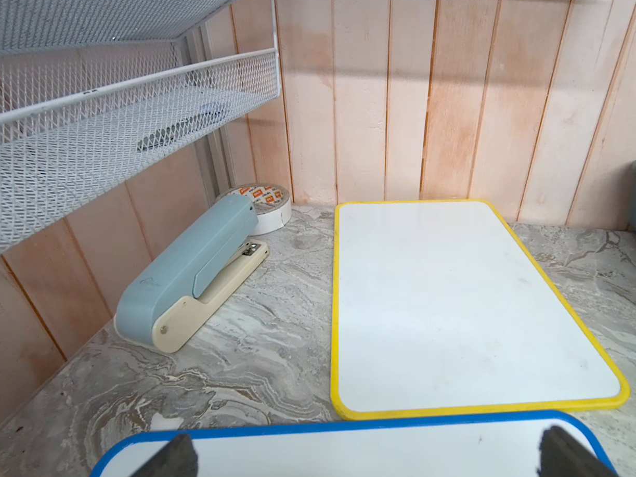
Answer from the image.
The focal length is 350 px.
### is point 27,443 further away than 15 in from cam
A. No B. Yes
A

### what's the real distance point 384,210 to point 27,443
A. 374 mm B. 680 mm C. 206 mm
A

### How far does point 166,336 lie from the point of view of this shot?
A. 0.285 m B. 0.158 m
A

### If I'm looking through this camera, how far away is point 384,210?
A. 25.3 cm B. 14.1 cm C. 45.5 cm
C

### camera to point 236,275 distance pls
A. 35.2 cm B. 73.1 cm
A

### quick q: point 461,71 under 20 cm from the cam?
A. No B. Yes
A

